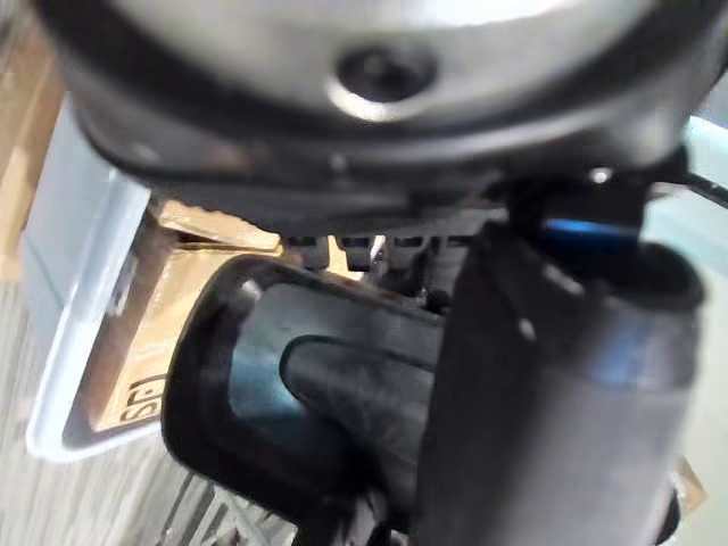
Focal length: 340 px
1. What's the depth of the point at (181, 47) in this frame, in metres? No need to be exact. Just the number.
0.04
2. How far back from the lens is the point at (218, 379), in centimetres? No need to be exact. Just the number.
16
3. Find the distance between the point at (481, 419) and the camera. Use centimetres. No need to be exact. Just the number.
5
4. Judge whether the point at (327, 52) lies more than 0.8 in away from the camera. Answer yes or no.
yes
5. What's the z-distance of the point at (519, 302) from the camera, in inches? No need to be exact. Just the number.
2
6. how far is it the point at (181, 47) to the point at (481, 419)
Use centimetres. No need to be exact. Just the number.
7
